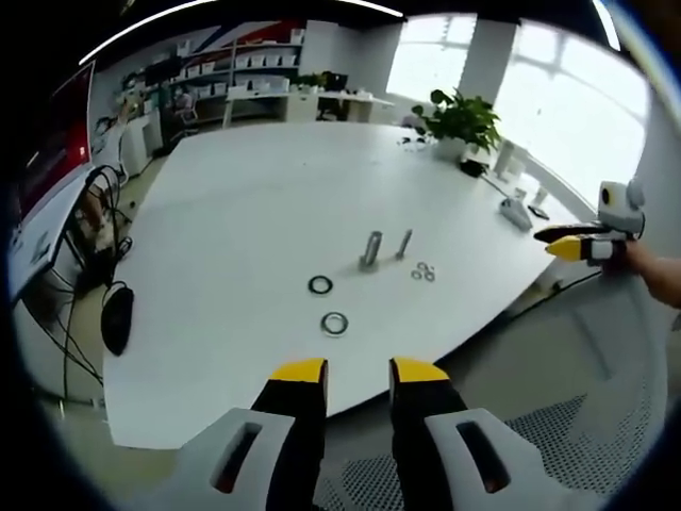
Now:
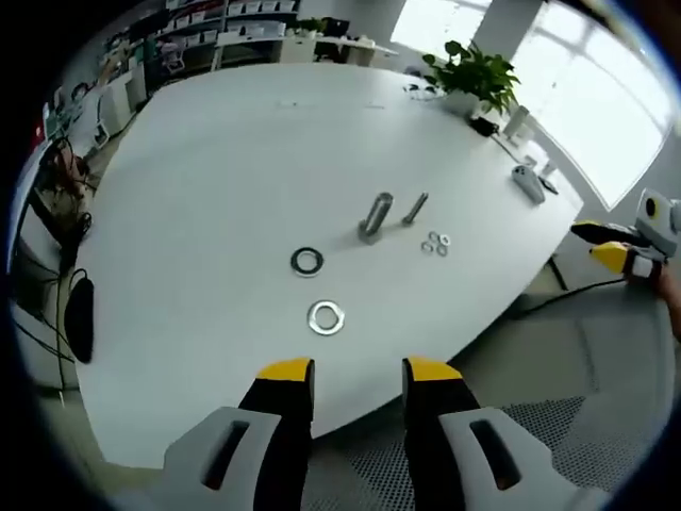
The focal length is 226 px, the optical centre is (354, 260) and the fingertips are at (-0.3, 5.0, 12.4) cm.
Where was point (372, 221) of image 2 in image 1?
[369, 255]
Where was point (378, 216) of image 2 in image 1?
[373, 250]
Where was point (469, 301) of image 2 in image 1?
[455, 315]
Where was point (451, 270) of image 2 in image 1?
[438, 292]
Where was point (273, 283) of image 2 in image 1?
[290, 302]
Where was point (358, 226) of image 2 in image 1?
[359, 259]
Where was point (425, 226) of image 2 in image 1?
[414, 258]
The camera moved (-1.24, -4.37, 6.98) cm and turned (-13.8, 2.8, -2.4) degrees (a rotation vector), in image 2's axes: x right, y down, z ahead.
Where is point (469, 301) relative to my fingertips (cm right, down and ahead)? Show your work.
Match in image 1: (455, 315)
Lens distortion: small
Without the rotation = (455, 315) rotated by (13.8, -2.8, 2.4) degrees = (438, 263)
Parallax in y = 263 - 301 = -38 px
Pixels from centre = 263 - 260 = 3 px
Depth = (focal length · move down - pixels from centre · move ahead) / parallax = (226 · (-4.37) - 3 · 6.98) / (-38) = (-987.62 - 20.94) / (-38) = -1008.56 / (-38) = 26.5 cm
Right of the camera ≈ 15.0 cm
Down from the camera ≈ 5.5 cm
From the fingertips = (right, down, depth) - fingertips = (15.0, 5.5, 26.5) - (-0.3, 5.0, 12.4) = (15.3, 0.5, 14.1) cm
Would the fingertips close on that exact spot? no
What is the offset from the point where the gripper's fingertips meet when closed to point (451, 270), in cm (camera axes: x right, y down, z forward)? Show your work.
Match in image 1: (438, 292)
Lens distortion: small
Without the rotation = (438, 292) rotated by (13.8, -2.8, 2.4) degrees = (425, 240)
Parallax in y = 240 - 270 = -30 px
Pixels from centre = 240 - 260 = -20 px
Depth = (focal length · move down - pixels from centre · move ahead) / parallax = (226 · (-4.37) - (-20) · 6.98) / (-30) = (-987.62 - (-139.6)) / (-30) = -848.02 / (-30) = 28.3 cm
Right of the camera ≈ 13.0 cm
Down from the camera ≈ 1.5 cm
From the fingertips = (right, down, depth) - fingertips = (13.0, 1.5, 28.3) - (-0.3, 5.0, 12.4) = (13.3, -3.5, 15.9) cm
Would the fingertips close on that exact spot? no
